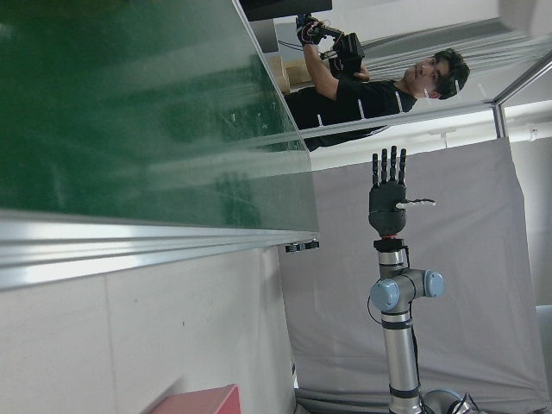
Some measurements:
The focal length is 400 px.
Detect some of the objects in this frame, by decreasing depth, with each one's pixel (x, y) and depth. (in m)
1. gray curtain: [480, 337], 1.491 m
2. black plastic part: [297, 247], 1.303 m
3. black plastic part: [384, 216], 1.215 m
4. black plastic part: [392, 245], 1.202 m
5. black plastic part: [407, 324], 1.079 m
6. black plastic part: [412, 393], 1.071 m

